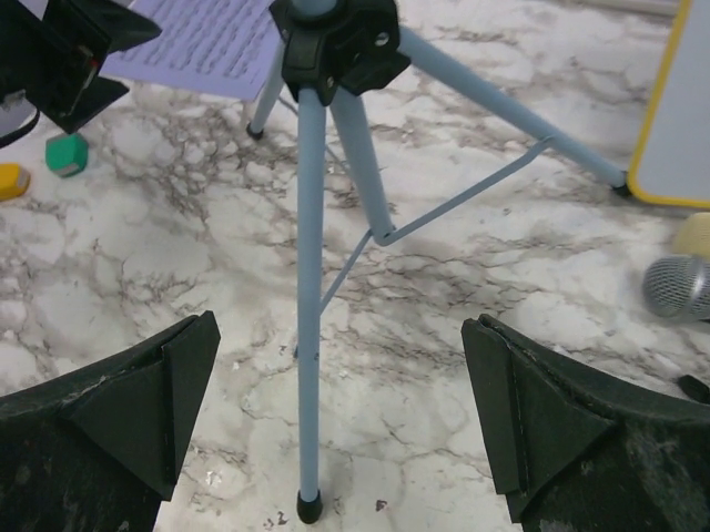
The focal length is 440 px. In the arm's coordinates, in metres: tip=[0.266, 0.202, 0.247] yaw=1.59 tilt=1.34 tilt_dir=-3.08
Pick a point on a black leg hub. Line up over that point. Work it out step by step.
Black leg hub: pixel (344, 47)
Spot straight below the gripper: (404, 418)
Offset right in the image ≈ 0.004 m
Offset up in the image ≈ 0.119 m
Image right, in the arm's axes = (cos(yaw), sin(yaw)) = (cos(1.59), sin(1.59)) = (-0.019, 1.000)
Image up, in the arm's axes = (-sin(yaw), cos(yaw)) = (-1.000, -0.019)
Move = offset right · image right + offset up · image up = 0.004 · (-0.019, 1.000) + 0.119 · (-1.000, -0.019) = (-0.119, 0.002) m
New position = tip + move = (0.266, 0.202) + (-0.119, 0.002) = (0.147, 0.204) m
Length of the move = √((-0.119)² + 0.002²) = 0.119 m
Lined up before moving (within 0.02 m)? 0.119 ≥ 0.02, so no
